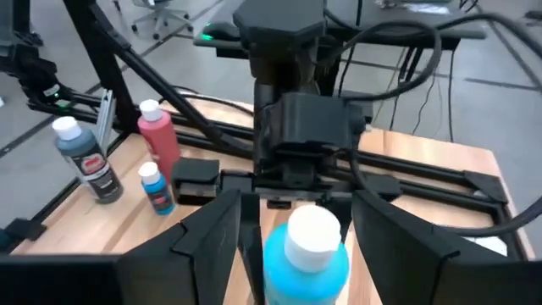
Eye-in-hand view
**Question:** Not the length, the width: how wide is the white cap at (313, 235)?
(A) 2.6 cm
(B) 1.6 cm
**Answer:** A

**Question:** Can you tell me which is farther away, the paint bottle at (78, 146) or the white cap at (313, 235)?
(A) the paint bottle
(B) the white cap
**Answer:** A

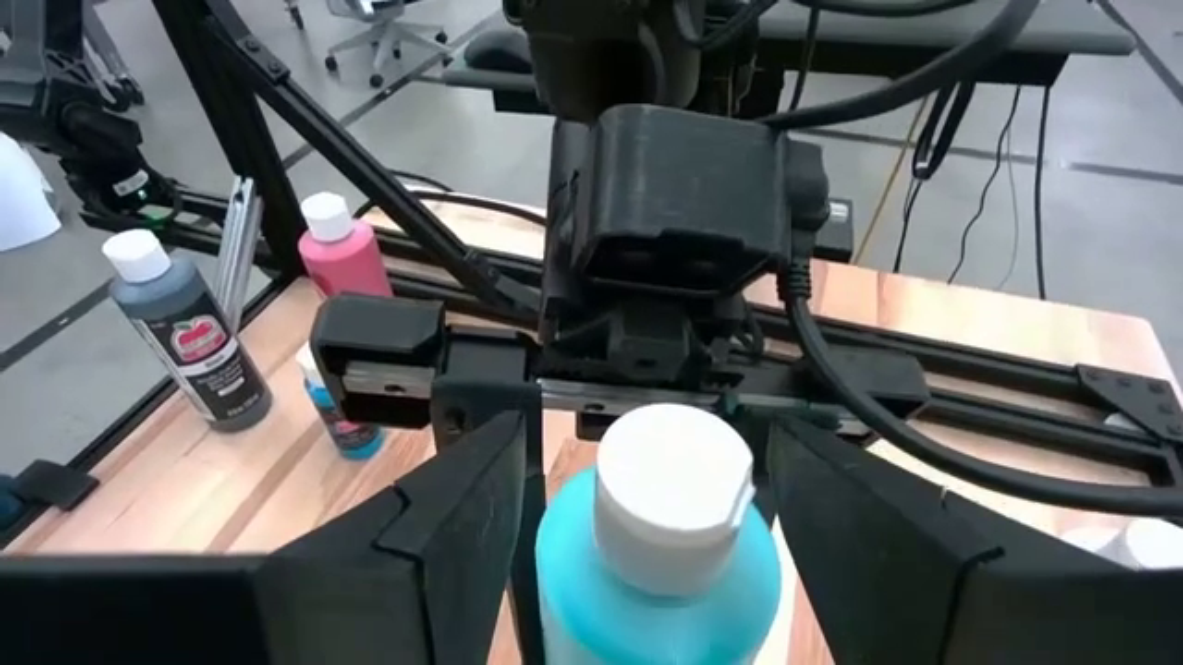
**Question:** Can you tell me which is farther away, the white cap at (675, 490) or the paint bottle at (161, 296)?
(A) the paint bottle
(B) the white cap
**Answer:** A

